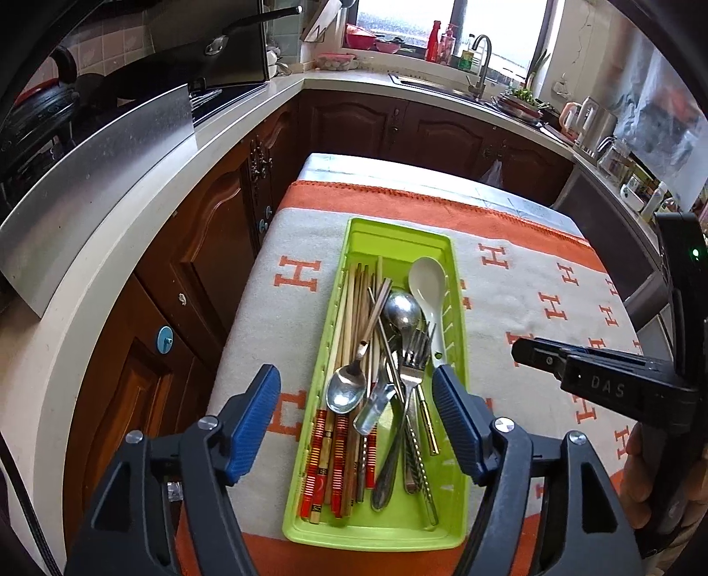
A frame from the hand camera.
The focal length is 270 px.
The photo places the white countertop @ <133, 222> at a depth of 187mm.
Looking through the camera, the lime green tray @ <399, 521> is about 150mm away.
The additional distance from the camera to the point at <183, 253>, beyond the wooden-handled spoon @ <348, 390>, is 138mm.
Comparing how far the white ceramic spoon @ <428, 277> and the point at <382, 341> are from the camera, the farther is the white ceramic spoon @ <428, 277>.
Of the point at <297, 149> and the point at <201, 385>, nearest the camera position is the point at <201, 385>.
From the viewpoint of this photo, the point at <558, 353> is 126mm away.
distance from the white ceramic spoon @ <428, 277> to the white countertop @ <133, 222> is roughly 307mm
